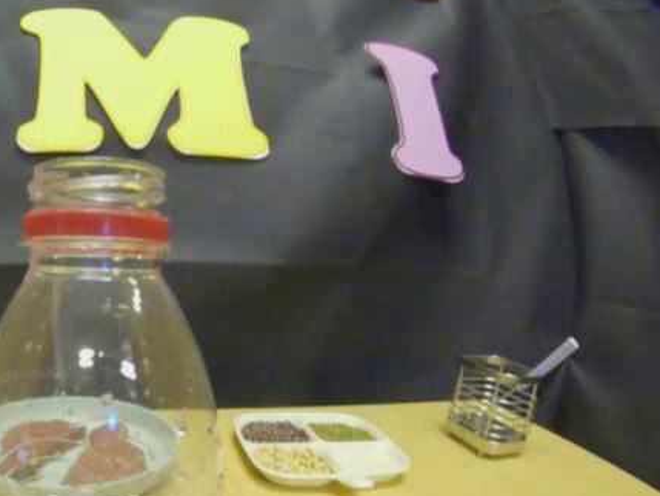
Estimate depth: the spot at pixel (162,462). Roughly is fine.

9 cm.

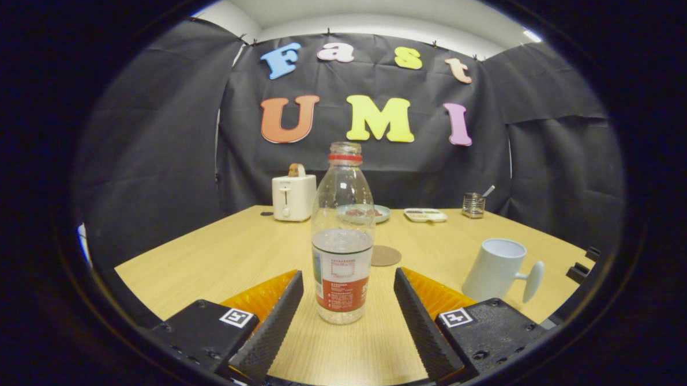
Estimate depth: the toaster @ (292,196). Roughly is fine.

60 cm.

